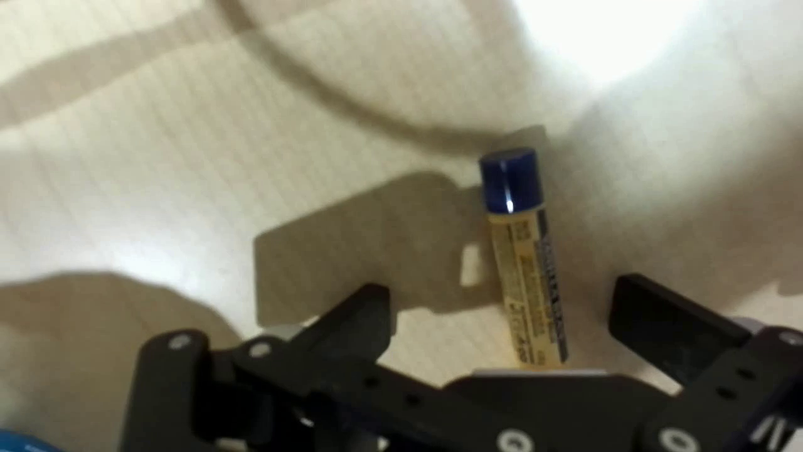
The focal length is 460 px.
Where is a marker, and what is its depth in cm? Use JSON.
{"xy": [526, 282], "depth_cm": 12.7}
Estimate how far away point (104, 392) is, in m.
0.140
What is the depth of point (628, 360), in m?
0.152
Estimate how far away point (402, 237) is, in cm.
13.6
